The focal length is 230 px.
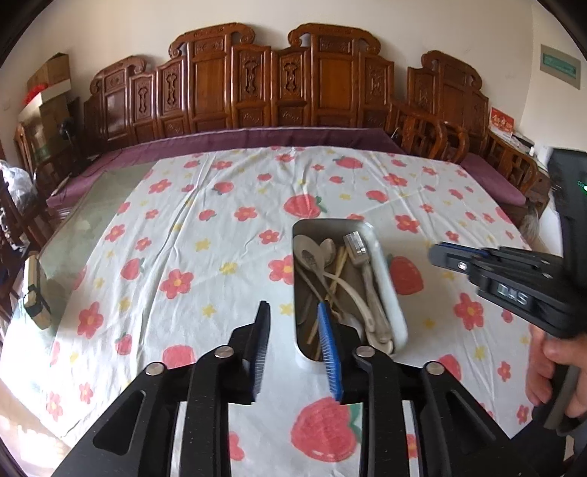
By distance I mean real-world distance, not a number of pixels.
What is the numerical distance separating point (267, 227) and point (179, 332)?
23.2 cm

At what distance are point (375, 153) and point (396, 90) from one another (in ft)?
2.81

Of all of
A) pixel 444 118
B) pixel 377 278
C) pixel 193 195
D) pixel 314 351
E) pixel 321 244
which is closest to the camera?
pixel 314 351

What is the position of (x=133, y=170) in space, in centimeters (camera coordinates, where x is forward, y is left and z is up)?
(62.8, 54.0, 23.9)

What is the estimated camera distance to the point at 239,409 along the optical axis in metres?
0.20

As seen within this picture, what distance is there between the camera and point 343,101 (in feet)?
3.69

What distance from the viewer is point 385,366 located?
0.07 metres

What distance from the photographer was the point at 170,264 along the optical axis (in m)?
0.35

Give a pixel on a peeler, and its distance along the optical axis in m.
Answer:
[358,250], 0.346 m

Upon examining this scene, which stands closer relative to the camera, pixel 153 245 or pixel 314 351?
pixel 314 351

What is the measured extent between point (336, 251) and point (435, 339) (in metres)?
0.21

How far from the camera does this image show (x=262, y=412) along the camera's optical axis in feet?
0.65

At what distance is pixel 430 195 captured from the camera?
1.692ft

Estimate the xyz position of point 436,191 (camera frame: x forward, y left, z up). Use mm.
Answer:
(531, -381, 129)

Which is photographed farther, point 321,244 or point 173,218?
point 173,218

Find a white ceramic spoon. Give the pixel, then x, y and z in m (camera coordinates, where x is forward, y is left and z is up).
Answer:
[359,301], at (0.276, -0.083, -0.079)

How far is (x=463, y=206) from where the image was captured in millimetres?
491

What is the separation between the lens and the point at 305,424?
0.19 meters

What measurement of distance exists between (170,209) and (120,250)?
144 millimetres
